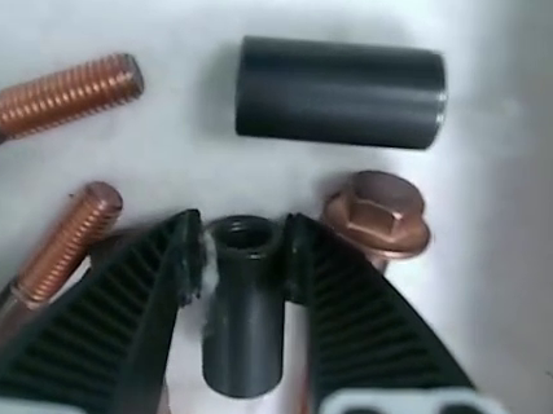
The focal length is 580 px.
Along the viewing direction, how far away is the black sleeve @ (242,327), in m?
About 0.127 m

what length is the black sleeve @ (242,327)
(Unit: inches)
About 1.6 in

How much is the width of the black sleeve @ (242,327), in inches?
About 0.7 in

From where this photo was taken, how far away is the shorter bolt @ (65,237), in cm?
About 12.7 cm

